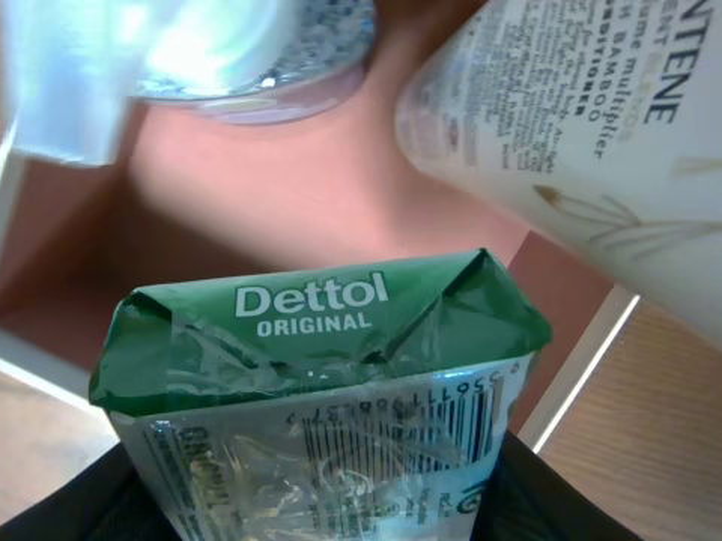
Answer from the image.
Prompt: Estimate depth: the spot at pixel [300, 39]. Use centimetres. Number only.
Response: 11.8

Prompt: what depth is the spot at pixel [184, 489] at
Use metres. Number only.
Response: 0.065

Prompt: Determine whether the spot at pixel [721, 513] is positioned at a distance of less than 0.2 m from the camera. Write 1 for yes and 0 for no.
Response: 0

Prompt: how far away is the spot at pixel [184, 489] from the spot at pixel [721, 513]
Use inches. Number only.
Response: 13.0

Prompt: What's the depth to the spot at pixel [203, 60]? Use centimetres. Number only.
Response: 10.1

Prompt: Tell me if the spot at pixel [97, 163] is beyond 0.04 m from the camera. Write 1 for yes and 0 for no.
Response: 1

